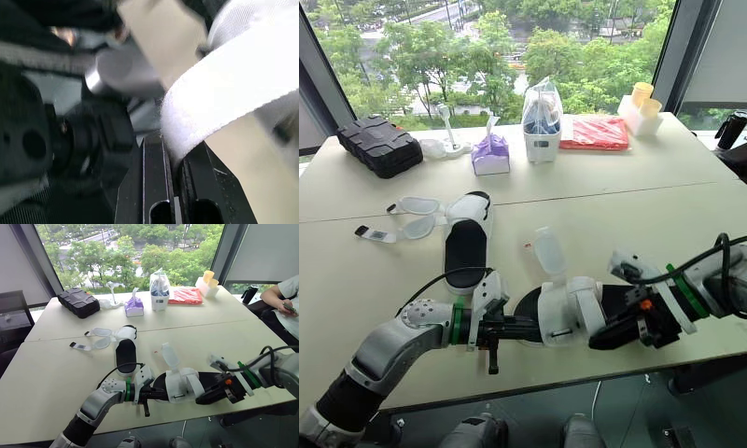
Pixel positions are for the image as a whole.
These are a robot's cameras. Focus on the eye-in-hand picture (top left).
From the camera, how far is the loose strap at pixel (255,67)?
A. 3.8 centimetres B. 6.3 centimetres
B
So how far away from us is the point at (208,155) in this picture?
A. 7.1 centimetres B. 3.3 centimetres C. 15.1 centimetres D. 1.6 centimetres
A
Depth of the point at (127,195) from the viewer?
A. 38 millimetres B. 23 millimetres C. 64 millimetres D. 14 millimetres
C
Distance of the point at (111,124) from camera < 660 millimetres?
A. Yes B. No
A
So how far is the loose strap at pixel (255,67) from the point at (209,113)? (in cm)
1.6 centimetres.
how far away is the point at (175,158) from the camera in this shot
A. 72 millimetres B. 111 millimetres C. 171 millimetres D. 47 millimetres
A
